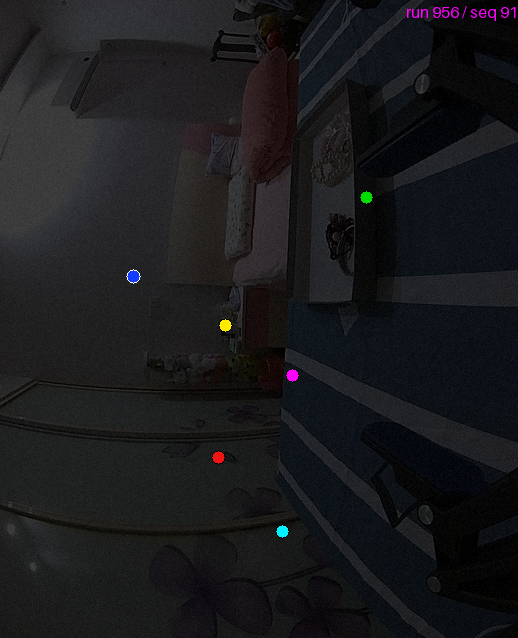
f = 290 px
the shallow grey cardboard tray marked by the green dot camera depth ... 316 mm.
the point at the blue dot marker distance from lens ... 2273 mm.
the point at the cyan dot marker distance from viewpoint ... 802 mm.
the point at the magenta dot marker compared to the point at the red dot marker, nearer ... The point at the magenta dot marker.
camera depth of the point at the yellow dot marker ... 2305 mm.
